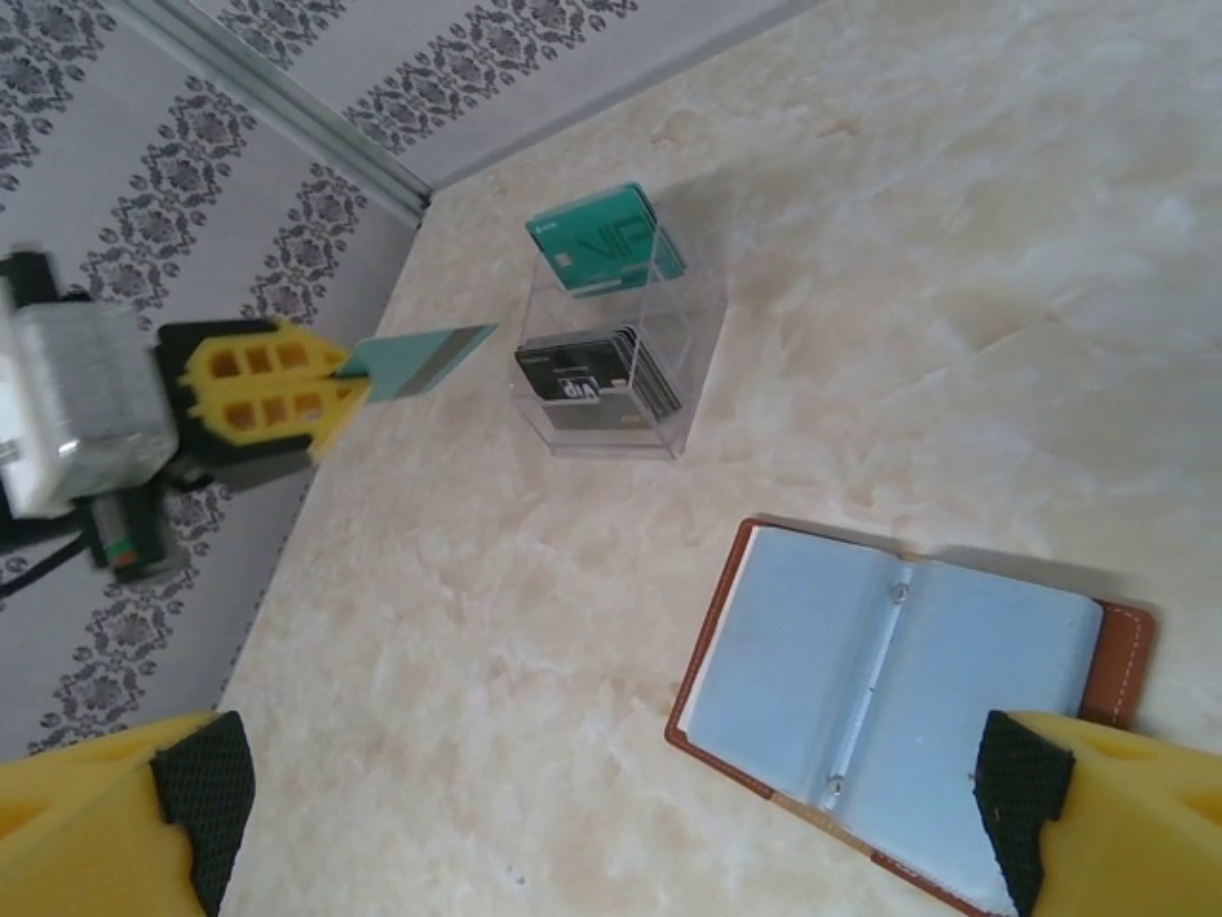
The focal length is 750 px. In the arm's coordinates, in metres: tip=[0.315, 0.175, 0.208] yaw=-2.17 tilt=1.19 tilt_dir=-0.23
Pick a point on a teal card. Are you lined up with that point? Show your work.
Teal card: at (405, 363)
Where the gripper would land if it went straight down: (1075, 872)
Offset right in the image ≈ -0.138 m
Offset up in the image ≈ 0.174 m
Image right, in the arm's axes = (cos(yaw), sin(yaw)) = (cos(-2.17), sin(-2.17)) = (-0.564, -0.826)
Image up, in the arm's axes = (-sin(yaw), cos(yaw)) = (0.826, -0.564)
Move = offset right × image right + offset up × image up = -0.138 × (-0.564, -0.826) + 0.174 × (0.826, -0.564) = (0.222, 0.016) m
Target = tip + move = (0.315, 0.175) + (0.222, 0.016) = (0.537, 0.191) m
Distance to move = √(0.222² + 0.016²) = 0.223 m
Lined up (within 0.02 m)? 0.223 ≥ 0.02, so no
